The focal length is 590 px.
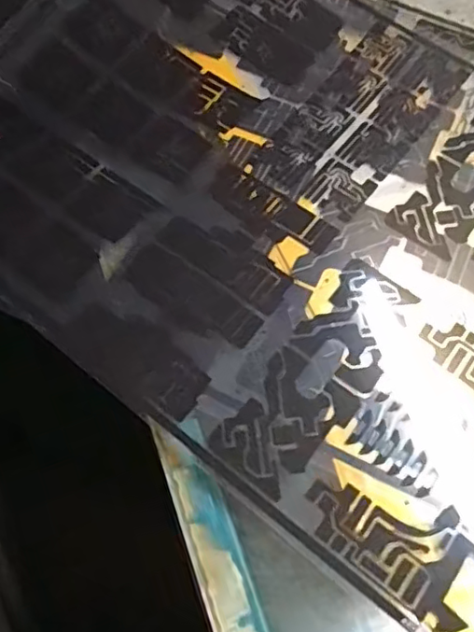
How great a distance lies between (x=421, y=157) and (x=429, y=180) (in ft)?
0.060

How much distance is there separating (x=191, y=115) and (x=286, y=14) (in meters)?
0.105

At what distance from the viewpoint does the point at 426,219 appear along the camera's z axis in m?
0.333

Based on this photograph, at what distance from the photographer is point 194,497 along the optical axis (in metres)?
0.287

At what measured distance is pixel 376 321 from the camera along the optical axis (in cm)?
30.7

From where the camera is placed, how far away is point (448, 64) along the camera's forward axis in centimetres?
37.7

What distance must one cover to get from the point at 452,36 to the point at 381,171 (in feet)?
0.410

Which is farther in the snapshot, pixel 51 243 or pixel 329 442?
pixel 51 243

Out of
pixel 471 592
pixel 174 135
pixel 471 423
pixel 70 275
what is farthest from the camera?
pixel 174 135

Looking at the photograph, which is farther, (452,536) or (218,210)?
(218,210)

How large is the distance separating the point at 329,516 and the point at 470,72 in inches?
11.50

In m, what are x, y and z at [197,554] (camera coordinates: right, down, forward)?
(-0.018, 0.106, 0.277)

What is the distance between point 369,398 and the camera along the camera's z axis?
0.289 metres

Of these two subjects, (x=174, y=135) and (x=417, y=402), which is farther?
(x=174, y=135)

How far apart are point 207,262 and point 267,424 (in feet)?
0.315

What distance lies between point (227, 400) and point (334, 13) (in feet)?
0.919

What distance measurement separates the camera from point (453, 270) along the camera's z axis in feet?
1.052

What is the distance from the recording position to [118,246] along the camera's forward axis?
0.336m

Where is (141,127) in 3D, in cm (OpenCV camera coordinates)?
(-6.3, -12.5, 37.7)

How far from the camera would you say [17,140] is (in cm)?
37.8

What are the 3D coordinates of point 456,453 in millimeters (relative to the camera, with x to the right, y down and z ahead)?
(101, 61, 279)

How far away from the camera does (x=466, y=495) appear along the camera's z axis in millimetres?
271

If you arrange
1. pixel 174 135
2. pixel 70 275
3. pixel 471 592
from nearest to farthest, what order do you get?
1. pixel 471 592
2. pixel 70 275
3. pixel 174 135
